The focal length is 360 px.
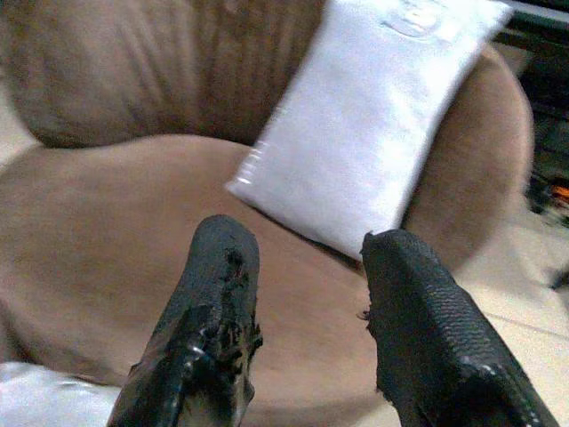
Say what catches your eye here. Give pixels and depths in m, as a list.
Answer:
- backrest [204,71]: 0.719 m

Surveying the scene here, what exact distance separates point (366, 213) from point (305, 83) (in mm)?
219

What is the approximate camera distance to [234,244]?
0.266ft

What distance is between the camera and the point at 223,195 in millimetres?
582

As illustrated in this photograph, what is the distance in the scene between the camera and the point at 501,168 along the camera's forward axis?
0.487 meters

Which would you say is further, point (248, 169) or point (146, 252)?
point (248, 169)

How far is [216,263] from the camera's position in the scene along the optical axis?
7.2 centimetres

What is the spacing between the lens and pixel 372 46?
501 mm

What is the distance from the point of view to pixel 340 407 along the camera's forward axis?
0.417m

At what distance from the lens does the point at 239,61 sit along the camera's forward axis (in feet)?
2.332

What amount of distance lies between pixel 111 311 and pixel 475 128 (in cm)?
53.4

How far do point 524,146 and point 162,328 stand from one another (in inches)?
22.49

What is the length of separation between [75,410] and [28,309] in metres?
0.139

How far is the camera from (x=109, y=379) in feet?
1.292

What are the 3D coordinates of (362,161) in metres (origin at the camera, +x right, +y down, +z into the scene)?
(0.105, -0.064, 0.482)

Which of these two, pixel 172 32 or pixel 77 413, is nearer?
pixel 77 413

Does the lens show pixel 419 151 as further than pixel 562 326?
No

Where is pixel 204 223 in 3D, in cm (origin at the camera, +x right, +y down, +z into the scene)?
(-2.1, 0.4, 9.5)
